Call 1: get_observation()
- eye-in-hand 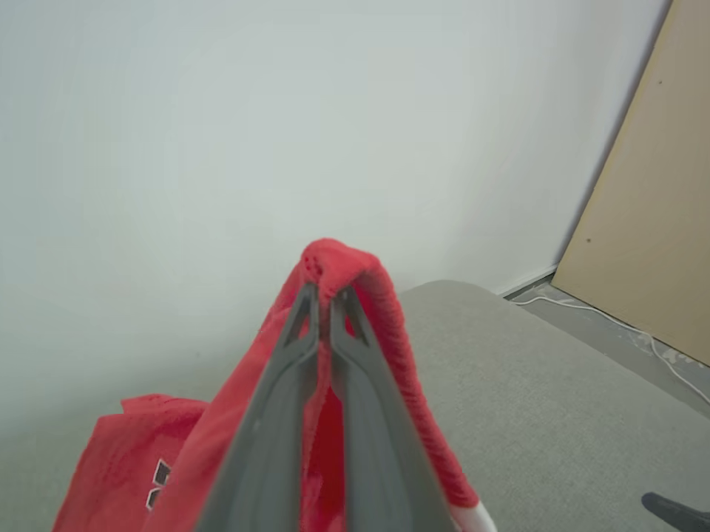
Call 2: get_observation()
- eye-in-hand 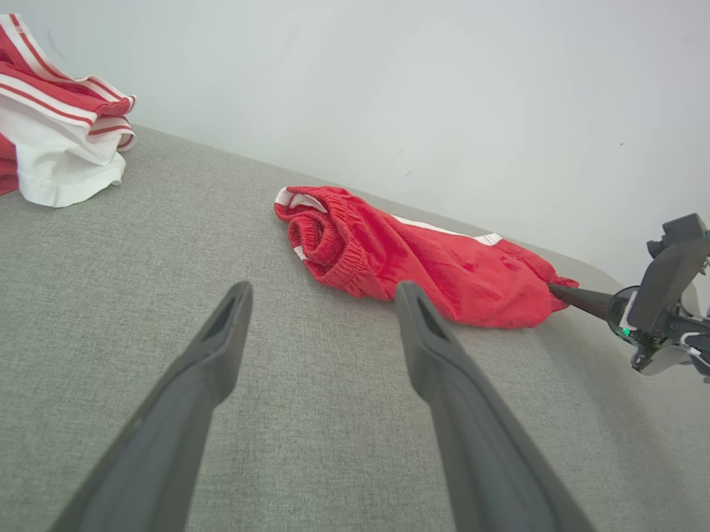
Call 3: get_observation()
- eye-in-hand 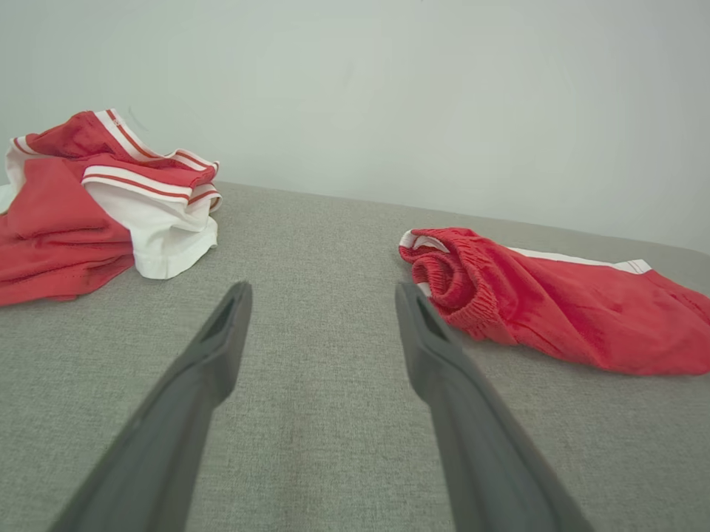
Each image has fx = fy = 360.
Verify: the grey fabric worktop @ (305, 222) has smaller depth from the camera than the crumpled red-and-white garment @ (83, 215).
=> No
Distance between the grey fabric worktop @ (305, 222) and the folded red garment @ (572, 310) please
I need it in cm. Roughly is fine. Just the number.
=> 24
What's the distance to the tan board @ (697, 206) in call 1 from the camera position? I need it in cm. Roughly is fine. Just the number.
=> 110
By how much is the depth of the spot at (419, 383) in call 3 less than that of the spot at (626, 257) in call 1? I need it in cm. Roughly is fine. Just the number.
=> 120
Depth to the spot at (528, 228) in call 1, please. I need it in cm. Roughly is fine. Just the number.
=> 104
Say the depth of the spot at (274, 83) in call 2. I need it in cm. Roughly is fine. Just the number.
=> 53
